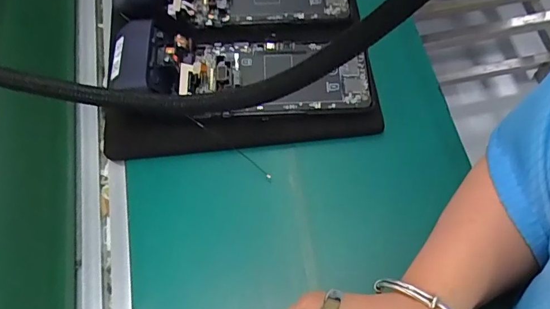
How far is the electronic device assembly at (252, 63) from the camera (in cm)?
38.5
